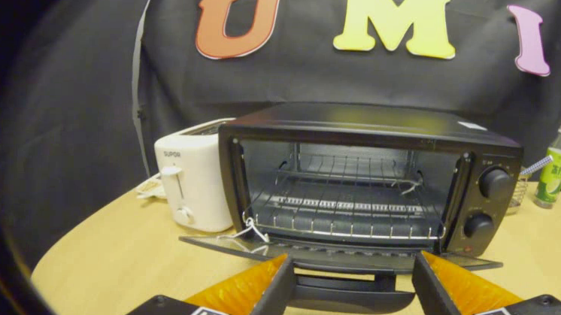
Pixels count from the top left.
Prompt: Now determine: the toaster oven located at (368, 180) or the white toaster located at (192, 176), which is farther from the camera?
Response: The toaster oven.

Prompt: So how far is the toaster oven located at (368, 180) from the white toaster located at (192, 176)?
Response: Approximately 29.3 centimeters.

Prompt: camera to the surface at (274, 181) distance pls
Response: Approximately 39.5 centimeters.

